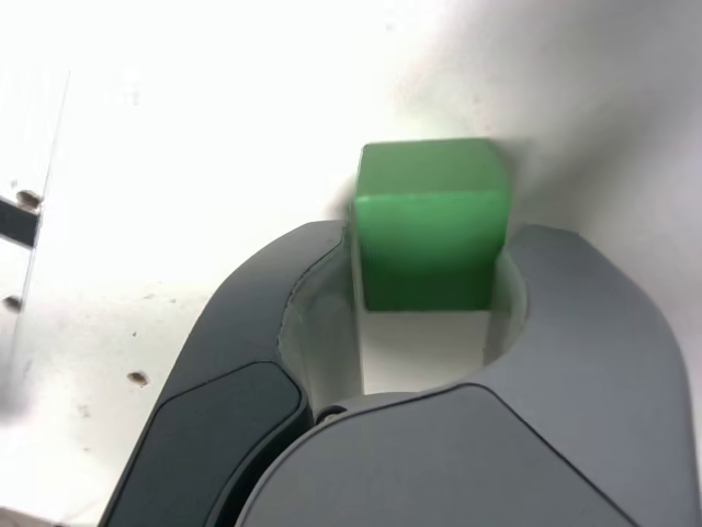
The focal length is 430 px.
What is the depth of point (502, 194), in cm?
10.0
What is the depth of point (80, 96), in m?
0.141
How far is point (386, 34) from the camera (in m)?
0.123
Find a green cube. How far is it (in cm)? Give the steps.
Position in the image: (432, 198)
Endpoints: (354, 224), (506, 224)
Span in the image = 506 - 354 = 152 px
True span ≈ 3.7 cm
Distance from the camera = focal length * true span / span in the image = 430 * 3.7 / 152 = 10.5 cm
